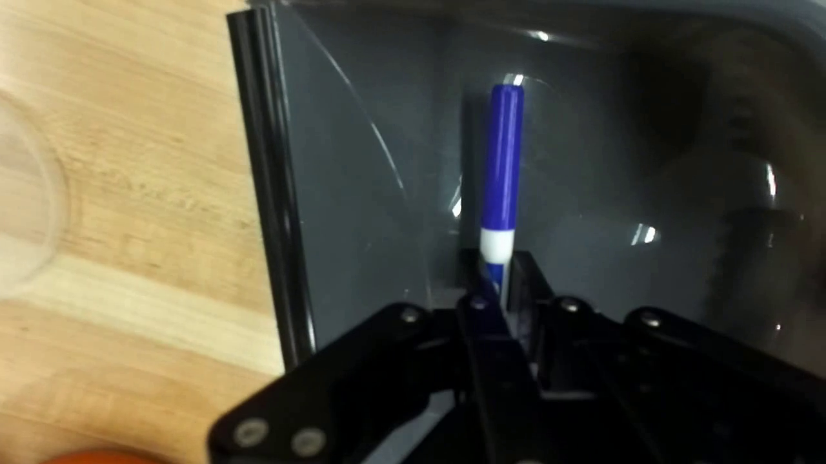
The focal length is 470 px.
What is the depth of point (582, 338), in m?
0.106
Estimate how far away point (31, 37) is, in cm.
15.9
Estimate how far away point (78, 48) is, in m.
0.161
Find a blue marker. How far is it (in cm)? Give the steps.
Position in the image: (508, 94)
Opposite edges: (483, 194), (517, 197)
Apparent size = sqrt((517 - 483)^2 + (197 - 194)^2) = 34 px
True size ≈ 1.1 cm
Distance from the camera = focal length * true size / apparent size = 470 * 1.1 / 34 = 15.2 cm
